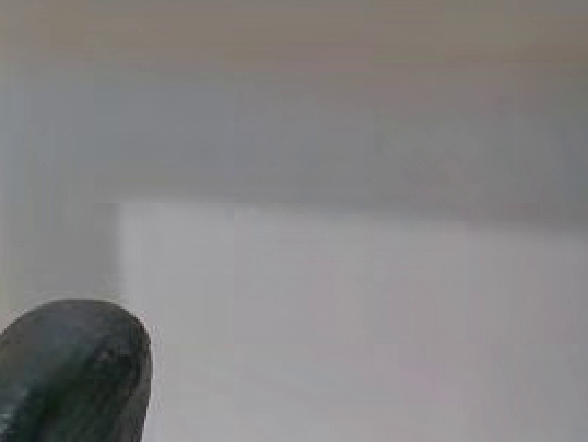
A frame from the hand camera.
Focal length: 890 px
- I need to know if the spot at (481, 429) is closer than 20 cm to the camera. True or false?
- false
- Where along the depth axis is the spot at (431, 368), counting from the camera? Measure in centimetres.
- 28.2 cm
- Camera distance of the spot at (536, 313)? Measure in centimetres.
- 26.7 cm
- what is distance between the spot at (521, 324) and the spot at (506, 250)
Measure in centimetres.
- 2.5 cm
